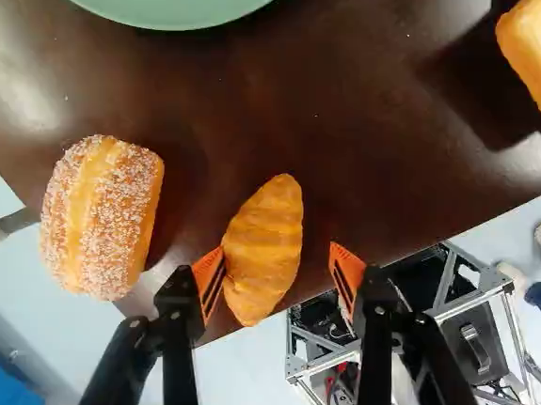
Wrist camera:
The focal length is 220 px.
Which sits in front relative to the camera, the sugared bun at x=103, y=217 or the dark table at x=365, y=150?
The sugared bun.
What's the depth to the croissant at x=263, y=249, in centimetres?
Maybe 16.0 centimetres.
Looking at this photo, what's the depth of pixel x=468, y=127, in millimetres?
168 millimetres from the camera.
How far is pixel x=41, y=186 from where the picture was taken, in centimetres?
20.0 centimetres from the camera.
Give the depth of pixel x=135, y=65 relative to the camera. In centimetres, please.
It's 17.0 centimetres away.
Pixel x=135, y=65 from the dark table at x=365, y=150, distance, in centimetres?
roughly 18.2 centimetres
